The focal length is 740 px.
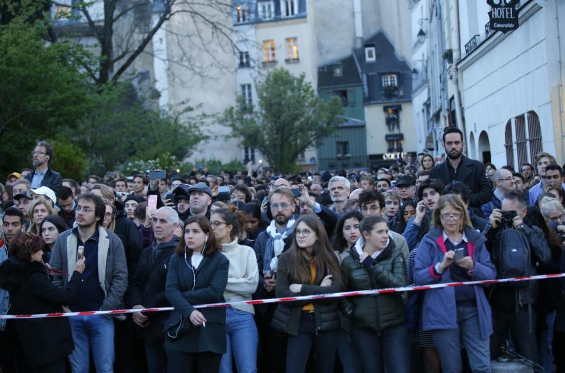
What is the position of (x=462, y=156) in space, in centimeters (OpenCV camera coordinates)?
(225, -38, 917)

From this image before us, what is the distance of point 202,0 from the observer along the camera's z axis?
152ft

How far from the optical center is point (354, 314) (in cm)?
704

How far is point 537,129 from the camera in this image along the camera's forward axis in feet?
51.9

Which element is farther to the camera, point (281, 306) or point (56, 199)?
point (56, 199)

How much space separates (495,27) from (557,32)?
192 cm

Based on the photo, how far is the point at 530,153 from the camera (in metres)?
16.5

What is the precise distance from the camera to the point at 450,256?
6.77 meters

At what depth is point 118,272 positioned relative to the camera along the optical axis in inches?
307

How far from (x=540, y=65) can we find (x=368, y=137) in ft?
143

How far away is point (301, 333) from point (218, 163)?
37.6 meters

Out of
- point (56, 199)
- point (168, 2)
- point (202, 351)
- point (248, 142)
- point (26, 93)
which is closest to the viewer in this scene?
point (202, 351)

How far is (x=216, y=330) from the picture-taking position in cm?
696

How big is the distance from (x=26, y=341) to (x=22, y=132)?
1257cm

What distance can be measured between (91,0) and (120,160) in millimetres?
7456

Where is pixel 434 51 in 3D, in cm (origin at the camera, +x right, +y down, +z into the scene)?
(684, -609, 3322)

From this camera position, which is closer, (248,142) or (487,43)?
(487,43)

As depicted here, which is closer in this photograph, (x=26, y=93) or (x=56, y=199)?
(x=56, y=199)

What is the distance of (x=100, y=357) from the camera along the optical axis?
25.1 feet

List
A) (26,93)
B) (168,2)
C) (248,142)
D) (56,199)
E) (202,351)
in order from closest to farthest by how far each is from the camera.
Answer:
(202,351) < (56,199) < (26,93) < (168,2) < (248,142)

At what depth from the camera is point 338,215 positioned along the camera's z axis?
887 centimetres

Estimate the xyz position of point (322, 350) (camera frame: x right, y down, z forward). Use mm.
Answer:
(391, 1591, 7148)

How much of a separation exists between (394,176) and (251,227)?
11.3 meters
